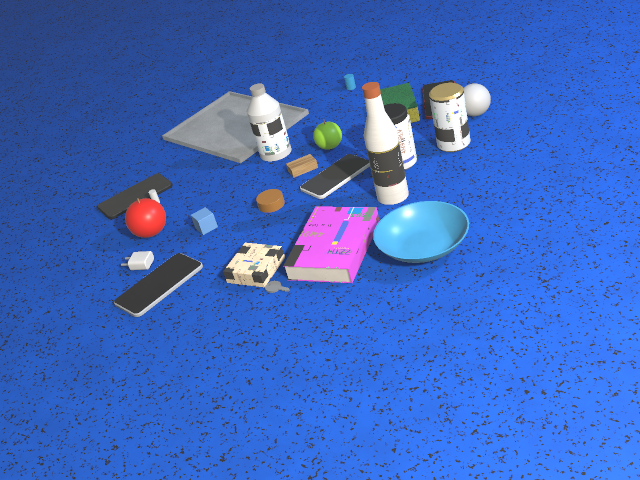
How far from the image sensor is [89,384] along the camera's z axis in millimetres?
1383

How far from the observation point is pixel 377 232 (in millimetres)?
1484

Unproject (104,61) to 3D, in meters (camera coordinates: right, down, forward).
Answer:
(-0.627, -0.520, 2.514)

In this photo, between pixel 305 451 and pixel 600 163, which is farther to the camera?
pixel 600 163

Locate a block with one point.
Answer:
(302, 165)

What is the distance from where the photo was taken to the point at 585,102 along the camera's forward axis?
1742mm

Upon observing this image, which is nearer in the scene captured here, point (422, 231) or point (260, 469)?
point (260, 469)

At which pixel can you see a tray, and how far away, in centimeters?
[226, 127], 199.6 centimeters

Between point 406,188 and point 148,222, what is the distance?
0.495 metres

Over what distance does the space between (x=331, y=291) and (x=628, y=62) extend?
0.881 m

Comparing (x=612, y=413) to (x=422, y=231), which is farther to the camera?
(x=422, y=231)

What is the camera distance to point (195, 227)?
1680mm

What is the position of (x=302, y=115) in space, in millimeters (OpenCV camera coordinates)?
(-40, -282, 1954)

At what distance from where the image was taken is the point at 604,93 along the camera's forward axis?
1.754 m

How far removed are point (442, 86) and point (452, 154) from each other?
5.26 inches

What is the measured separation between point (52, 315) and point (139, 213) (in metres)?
0.250

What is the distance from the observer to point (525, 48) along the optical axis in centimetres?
199.1

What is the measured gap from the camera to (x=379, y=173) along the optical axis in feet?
5.139

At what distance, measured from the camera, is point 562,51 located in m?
1.939
